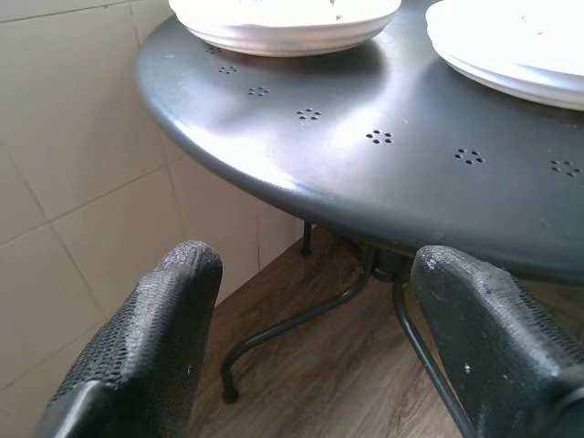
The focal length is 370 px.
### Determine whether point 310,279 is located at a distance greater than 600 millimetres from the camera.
Yes

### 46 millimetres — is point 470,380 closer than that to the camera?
No

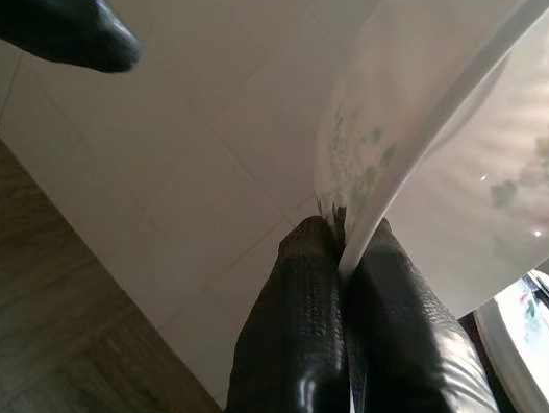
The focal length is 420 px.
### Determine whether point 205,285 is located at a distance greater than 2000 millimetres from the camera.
No

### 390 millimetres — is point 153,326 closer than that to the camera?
No

